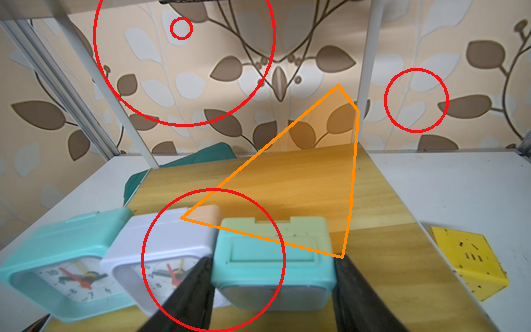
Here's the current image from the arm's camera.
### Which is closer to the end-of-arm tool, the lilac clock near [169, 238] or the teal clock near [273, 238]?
The teal clock.

